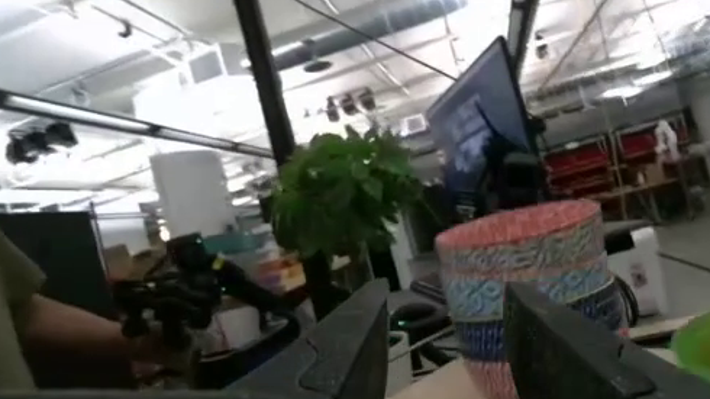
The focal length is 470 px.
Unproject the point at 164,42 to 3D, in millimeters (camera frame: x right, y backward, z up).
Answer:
(-1430, -3762, 1182)

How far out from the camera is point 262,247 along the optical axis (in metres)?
3.116

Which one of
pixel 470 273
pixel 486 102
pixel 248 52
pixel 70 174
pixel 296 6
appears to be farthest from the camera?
pixel 70 174

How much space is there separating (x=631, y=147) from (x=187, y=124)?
4.628 metres

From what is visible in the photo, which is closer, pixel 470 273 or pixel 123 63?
pixel 470 273

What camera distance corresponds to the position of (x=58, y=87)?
3.846 metres

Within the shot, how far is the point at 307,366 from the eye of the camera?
2.62 inches

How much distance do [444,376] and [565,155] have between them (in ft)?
16.954

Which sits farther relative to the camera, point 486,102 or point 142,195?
point 142,195

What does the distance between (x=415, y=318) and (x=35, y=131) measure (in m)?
3.979

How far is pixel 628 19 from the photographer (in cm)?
485.1

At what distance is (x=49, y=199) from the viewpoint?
4.528 metres

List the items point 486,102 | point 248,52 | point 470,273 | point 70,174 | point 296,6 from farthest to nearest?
1. point 70,174
2. point 296,6
3. point 486,102
4. point 248,52
5. point 470,273

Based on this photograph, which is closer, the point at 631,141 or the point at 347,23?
the point at 347,23

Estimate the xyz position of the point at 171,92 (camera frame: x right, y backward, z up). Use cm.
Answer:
(-156.9, -427.2, 92.2)

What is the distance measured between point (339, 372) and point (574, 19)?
575.8cm

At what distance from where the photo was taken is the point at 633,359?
6.2cm

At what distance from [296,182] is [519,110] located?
2.420 ft

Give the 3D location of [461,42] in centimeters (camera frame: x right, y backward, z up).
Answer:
(107.6, -469.3, 156.4)

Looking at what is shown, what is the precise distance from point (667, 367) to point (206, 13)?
4005 millimetres

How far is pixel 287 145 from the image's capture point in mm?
796

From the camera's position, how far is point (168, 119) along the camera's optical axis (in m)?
4.539

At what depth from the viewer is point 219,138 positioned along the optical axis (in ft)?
16.205
